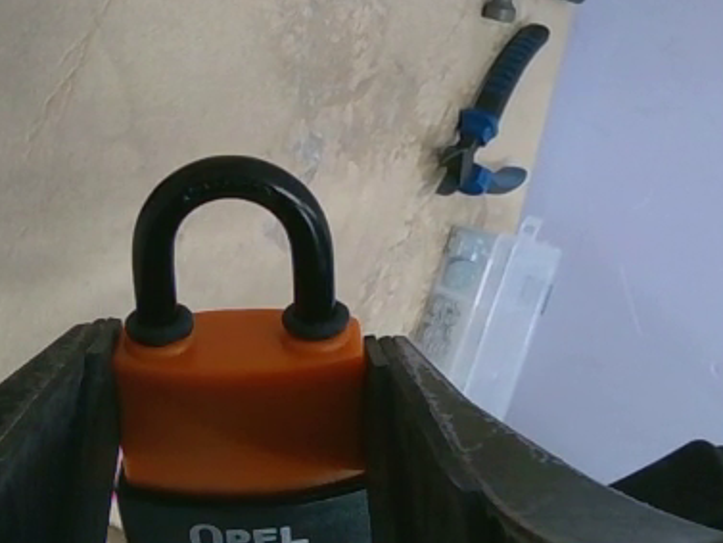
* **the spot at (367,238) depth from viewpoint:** 45.9 centimeters
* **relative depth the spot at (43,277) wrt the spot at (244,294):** -10.9 centimeters
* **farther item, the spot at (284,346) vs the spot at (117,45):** the spot at (117,45)
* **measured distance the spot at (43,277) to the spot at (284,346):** 15.5 centimeters
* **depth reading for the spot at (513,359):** 64.1 centimeters
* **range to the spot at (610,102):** 68.9 centimeters
